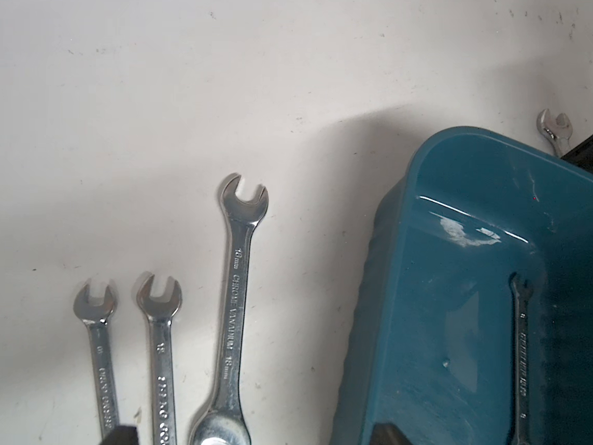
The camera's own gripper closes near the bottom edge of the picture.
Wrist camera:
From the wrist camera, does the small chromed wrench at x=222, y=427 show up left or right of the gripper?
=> left
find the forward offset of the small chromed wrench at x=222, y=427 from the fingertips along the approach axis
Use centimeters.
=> about 7.4 cm
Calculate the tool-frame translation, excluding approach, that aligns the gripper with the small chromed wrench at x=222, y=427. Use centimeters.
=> left by 2.1 cm / down by 9.5 cm
